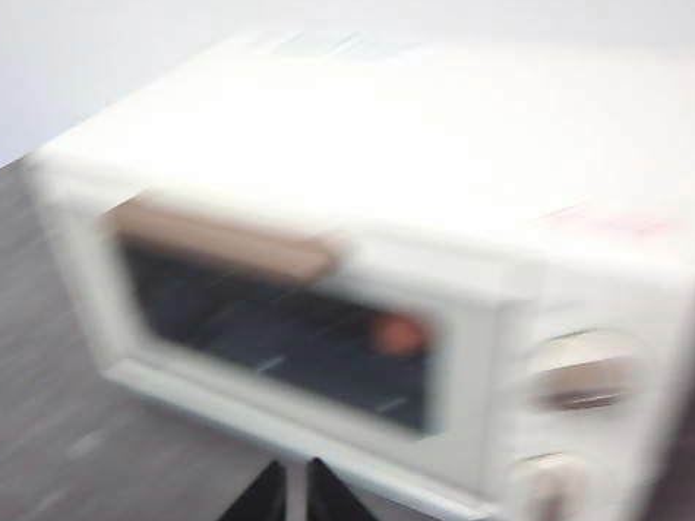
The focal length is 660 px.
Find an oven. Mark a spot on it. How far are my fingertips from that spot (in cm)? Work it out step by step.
Where the fingertips would meet: at (297, 479), depth ≈ 12.3 cm
Oven: at (398, 164), depth ≈ 32.3 cm
Forward = object depth - fingertip depth = 32.3 - 12.3 = 20.0 cm
Right of the fingertips ≈ 5.1 cm
Down from the fingertips ≈ -10.6 cm
Total distance = √(forward² + right² + down²) = √(20.0² + 5.1² + (-10.6)²) = 23.2 cm
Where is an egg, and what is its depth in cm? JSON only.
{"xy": [401, 334], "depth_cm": 32.4}
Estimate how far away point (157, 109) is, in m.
0.423
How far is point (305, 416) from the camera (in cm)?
41.0
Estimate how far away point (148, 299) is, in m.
0.485
